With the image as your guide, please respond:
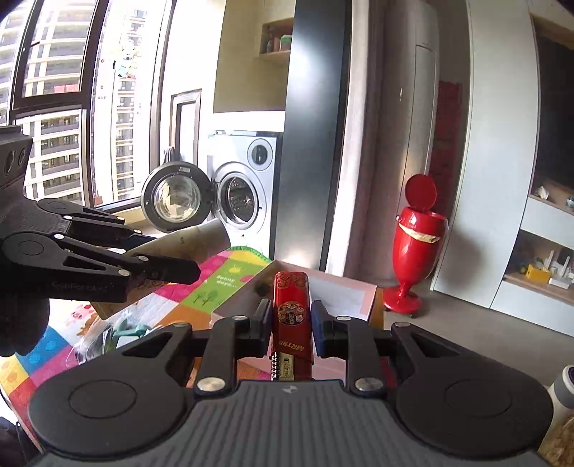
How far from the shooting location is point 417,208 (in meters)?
1.27

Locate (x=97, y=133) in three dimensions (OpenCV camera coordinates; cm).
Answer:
(-158.6, -88.8, 162.5)

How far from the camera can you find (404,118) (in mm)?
1213

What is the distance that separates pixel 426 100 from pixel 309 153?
2.353ft

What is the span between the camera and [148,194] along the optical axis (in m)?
1.56

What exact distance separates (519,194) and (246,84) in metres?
2.01

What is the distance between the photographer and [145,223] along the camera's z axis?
214.6 cm

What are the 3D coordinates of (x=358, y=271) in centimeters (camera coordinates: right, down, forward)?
(40.3, 17.7, 157.9)

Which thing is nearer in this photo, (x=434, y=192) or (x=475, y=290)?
(x=434, y=192)

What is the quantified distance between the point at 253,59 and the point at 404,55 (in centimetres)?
119.2

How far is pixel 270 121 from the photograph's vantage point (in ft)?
4.64

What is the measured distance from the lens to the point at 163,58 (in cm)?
178.8

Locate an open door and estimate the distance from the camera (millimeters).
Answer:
(177, 197), 1769 millimeters

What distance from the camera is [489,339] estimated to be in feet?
3.65

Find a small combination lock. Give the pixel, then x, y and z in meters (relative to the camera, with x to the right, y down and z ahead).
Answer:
(291, 316), at (0.000, 0.033, 0.117)

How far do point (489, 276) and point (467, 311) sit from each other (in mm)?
257

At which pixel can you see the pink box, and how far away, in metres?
[344, 291], 0.464 metres

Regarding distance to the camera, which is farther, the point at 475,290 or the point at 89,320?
the point at 475,290

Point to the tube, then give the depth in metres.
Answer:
(190,241), 0.194 metres

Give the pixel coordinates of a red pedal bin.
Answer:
(418, 237)

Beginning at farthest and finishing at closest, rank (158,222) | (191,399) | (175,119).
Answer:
(175,119) → (158,222) → (191,399)

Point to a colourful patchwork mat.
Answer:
[201,287]

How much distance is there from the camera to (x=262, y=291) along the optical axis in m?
0.46
